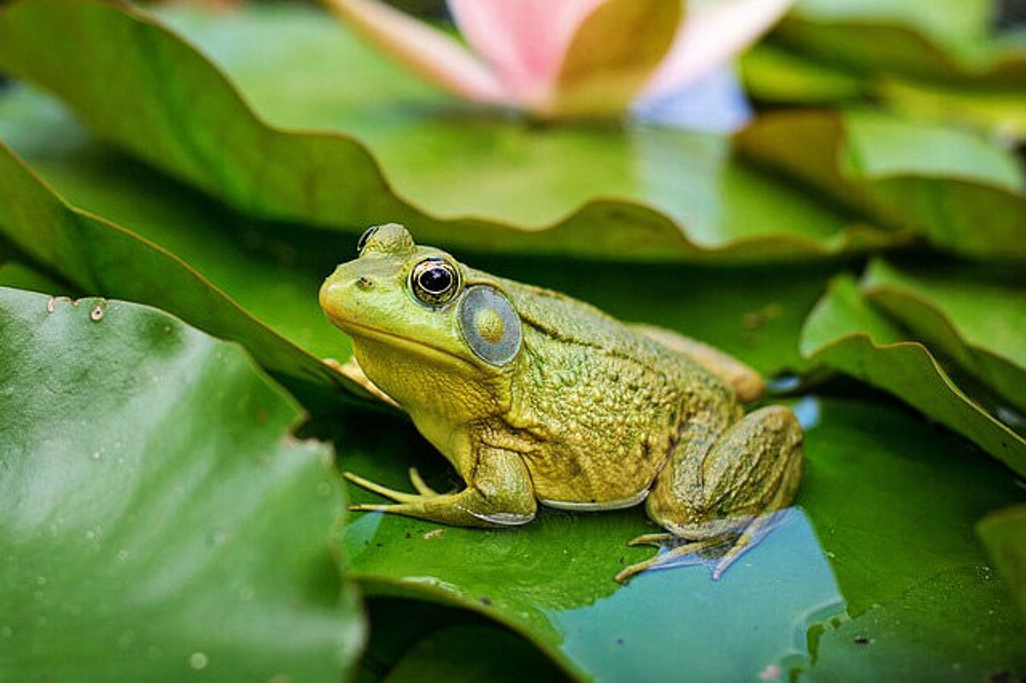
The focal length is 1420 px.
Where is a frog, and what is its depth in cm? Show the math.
Position in the image: (560, 406)
Edges: (319, 300), (791, 502)
Apparent size = sqrt((791 - 319)**2 + (502 - 300)**2) = 513 px
Physical size ~ 8.2 cm
Distance = focal length * physical size / apparent size = 1420 * 8.2 / 513 = 22.7 cm
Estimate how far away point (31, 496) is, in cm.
19.2
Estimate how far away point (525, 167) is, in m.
0.288
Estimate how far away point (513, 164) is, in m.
0.289
